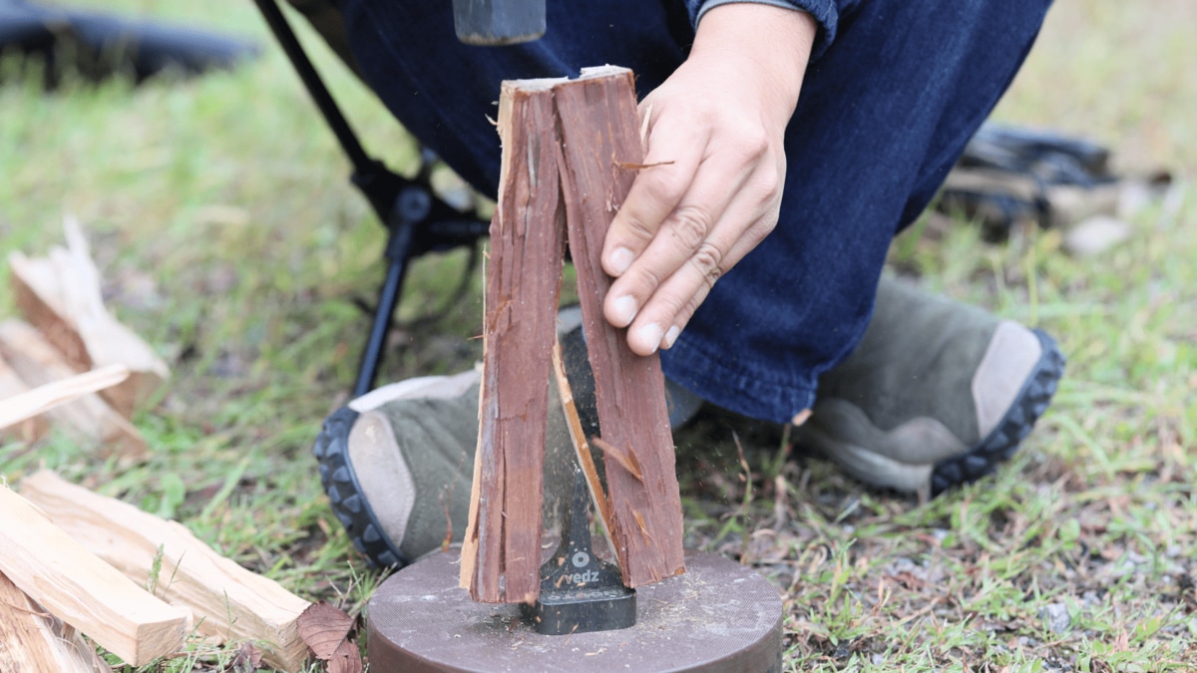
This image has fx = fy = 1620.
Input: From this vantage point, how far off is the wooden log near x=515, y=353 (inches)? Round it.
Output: Its depth is about 27 in.
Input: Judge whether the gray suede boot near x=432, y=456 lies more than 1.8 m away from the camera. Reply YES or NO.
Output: NO
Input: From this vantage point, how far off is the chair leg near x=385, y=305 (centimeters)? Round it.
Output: Approximately 102 cm.
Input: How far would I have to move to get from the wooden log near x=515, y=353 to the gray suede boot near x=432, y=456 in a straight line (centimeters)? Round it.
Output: About 18 cm, straight-line.
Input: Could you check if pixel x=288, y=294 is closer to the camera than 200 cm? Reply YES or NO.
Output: YES
